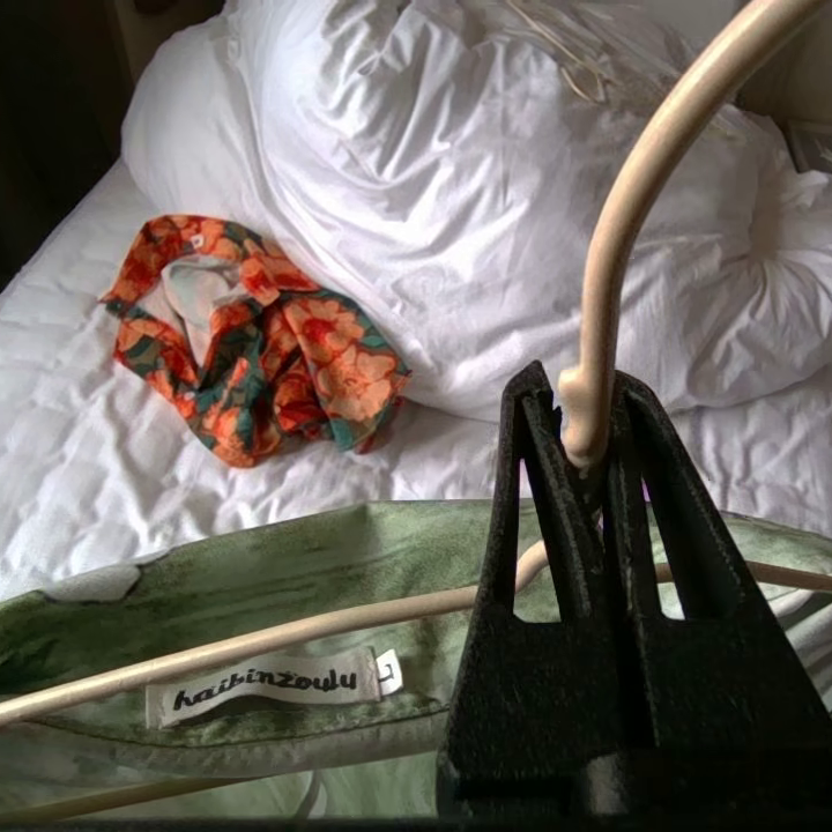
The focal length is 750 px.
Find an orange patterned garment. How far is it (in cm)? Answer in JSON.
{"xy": [299, 373], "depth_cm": 85.1}
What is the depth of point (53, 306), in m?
0.986
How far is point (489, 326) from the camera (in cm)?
86.8
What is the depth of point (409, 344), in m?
0.891
